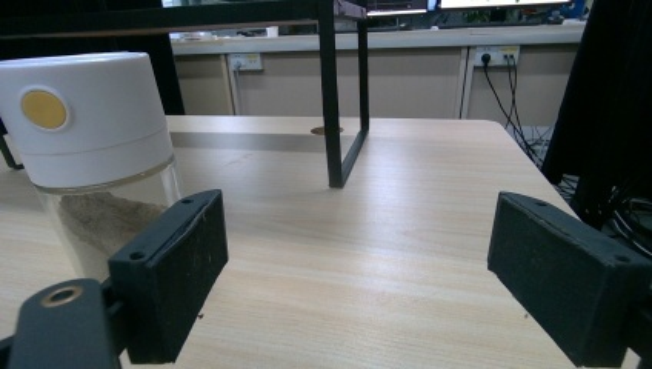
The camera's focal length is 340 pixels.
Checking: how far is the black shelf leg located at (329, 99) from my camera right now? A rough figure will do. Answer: approx. 33 cm
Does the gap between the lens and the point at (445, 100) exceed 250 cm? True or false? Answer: false
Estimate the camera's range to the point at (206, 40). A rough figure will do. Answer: approx. 163 cm
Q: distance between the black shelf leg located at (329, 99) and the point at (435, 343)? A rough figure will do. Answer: approx. 23 cm
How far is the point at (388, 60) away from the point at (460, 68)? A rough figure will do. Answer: approx. 30 cm
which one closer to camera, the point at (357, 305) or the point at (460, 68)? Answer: the point at (357, 305)
